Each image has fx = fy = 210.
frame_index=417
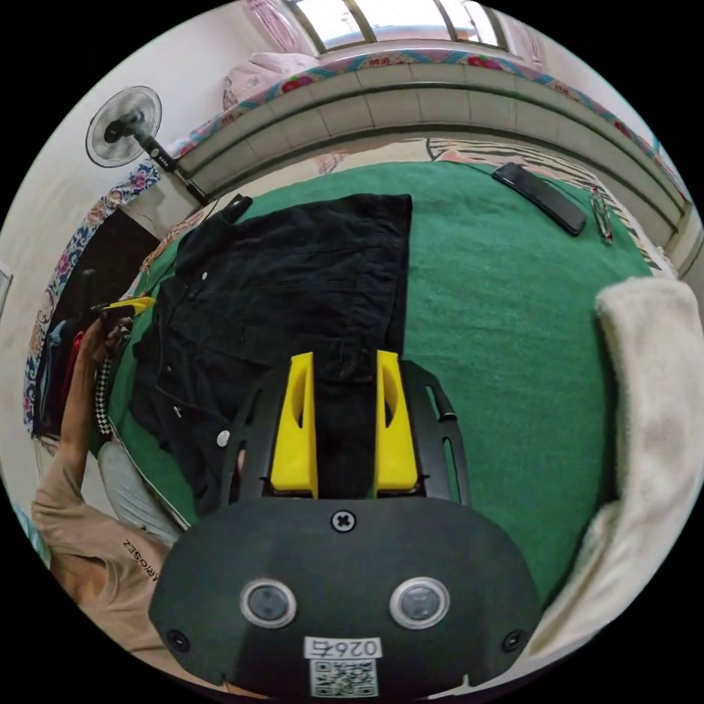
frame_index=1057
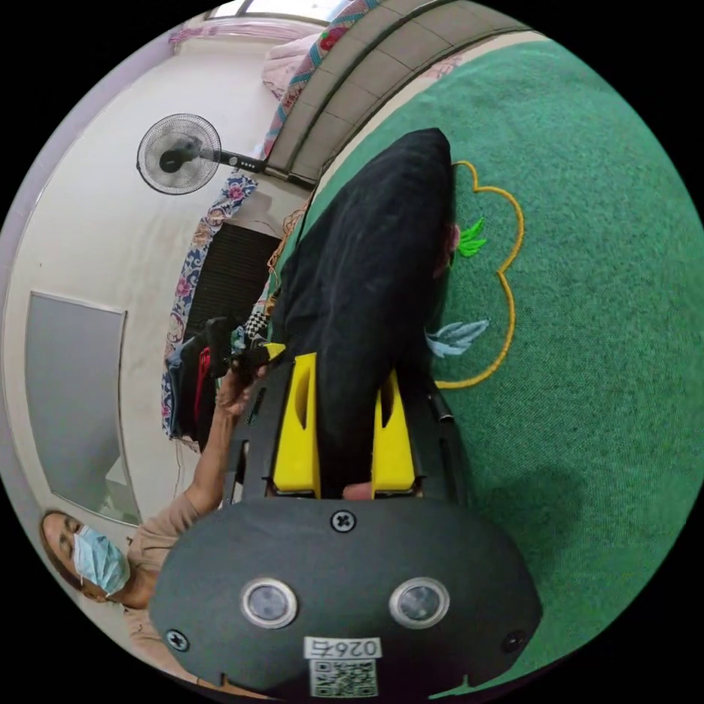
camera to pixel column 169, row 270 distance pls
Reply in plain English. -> The photo places pixel column 169, row 270 at a depth of 38.0 in.
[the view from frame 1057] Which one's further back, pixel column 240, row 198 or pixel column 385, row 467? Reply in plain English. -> Checking pixel column 240, row 198 against pixel column 385, row 467, the farther from the camera turns out to be pixel column 240, row 198.
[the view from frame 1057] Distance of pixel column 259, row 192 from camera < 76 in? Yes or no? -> yes
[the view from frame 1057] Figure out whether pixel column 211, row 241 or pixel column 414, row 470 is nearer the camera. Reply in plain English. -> Weighing pixel column 414, row 470 against pixel column 211, row 241 for camera distance, the nearer is pixel column 414, row 470.
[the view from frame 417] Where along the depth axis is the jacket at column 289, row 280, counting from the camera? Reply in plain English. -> Seen from the camera, the jacket at column 289, row 280 lies at a depth of 11.5 in.
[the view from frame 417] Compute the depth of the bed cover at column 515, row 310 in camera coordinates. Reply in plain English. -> The bed cover at column 515, row 310 sits 7.7 in from the camera.
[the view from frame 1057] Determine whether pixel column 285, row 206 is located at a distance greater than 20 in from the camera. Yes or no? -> yes
